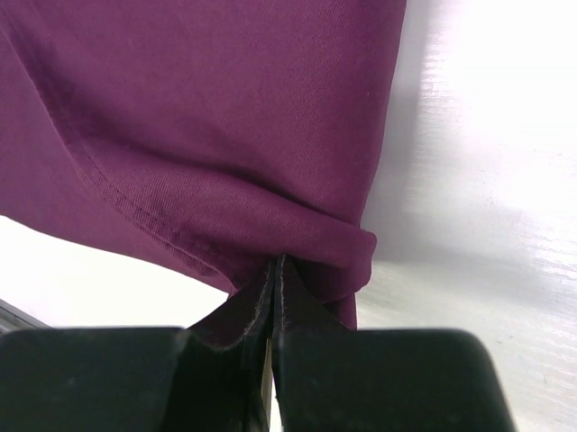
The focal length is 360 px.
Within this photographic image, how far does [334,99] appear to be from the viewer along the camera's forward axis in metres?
0.133

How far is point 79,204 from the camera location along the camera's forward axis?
0.223 m

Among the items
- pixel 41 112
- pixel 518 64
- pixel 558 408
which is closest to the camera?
pixel 518 64

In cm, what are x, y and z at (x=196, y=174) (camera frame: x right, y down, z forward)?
(-4.1, -2.0, 15.6)

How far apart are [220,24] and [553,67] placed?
0.125 m

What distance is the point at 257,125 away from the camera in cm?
15.0

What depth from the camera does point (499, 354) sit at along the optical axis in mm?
160

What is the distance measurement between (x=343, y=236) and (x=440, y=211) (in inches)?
1.93

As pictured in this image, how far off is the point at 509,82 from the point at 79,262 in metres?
0.343

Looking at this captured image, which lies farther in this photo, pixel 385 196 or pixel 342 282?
pixel 385 196

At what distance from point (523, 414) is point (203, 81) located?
0.686 ft

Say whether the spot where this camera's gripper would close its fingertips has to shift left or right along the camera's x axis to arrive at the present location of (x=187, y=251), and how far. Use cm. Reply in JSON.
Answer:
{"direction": "left", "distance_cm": 4.1}

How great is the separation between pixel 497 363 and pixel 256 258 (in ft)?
0.394

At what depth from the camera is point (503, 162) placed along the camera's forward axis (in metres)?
0.139

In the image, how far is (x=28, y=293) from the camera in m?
0.394

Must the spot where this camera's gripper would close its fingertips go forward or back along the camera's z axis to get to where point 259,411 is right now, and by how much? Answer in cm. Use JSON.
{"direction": "back", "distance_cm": 8.1}

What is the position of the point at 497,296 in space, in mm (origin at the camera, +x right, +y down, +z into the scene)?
(90, 34, 154)

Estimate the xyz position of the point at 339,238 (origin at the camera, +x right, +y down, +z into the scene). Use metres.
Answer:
(0.019, 0.008, 0.139)

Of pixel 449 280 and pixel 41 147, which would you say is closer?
pixel 449 280

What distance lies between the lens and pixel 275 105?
0.144 meters

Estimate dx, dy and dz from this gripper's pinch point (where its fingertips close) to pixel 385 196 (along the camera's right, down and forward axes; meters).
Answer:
(0.050, -0.029, 0.017)

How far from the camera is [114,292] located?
12.01 inches

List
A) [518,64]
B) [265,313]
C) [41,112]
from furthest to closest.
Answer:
[41,112]
[518,64]
[265,313]

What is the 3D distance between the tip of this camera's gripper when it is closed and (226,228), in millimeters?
27

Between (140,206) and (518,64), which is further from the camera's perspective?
(140,206)

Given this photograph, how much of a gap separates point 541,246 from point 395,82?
0.293 ft

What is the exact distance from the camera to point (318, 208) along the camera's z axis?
0.145 metres
